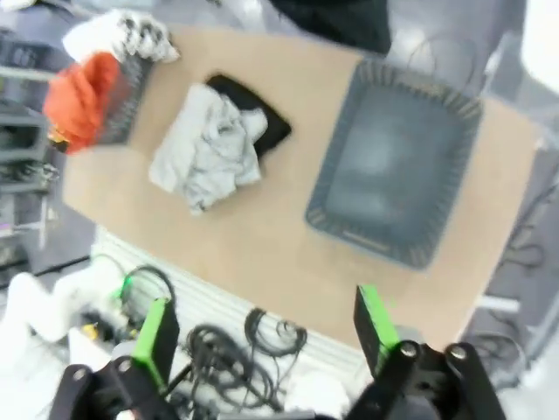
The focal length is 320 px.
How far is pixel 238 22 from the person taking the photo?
59.22 inches

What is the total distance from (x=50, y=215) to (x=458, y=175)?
2.818 metres

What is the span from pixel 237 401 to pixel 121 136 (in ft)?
2.945

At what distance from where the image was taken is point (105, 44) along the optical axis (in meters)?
0.622

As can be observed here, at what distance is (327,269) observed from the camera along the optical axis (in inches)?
25.53

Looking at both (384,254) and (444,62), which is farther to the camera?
(444,62)

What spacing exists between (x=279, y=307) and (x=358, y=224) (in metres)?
0.260

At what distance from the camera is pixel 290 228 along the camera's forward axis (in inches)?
26.03

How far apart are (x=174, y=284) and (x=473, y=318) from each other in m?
1.425

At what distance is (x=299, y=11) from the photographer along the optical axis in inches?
27.57

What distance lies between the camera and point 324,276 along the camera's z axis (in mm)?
654

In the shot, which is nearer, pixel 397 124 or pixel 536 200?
pixel 397 124

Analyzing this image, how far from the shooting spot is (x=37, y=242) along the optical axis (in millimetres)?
2319

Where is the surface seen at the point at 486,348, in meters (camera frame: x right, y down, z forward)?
(1.110, 0.695, 1.356)

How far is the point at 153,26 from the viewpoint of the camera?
0.628m

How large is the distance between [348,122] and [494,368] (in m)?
1.679

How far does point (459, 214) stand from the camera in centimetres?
54.5

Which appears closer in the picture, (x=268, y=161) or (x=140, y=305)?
(x=268, y=161)

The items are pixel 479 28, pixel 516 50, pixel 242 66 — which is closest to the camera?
pixel 242 66

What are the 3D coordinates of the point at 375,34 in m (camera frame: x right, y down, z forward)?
(0.287, -0.557, 0.818)

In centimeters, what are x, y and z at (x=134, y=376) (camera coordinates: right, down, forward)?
(-4.7, 5.1, 8.8)

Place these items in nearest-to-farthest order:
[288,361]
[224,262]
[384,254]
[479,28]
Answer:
[384,254]
[224,262]
[288,361]
[479,28]

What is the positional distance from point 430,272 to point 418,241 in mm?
71
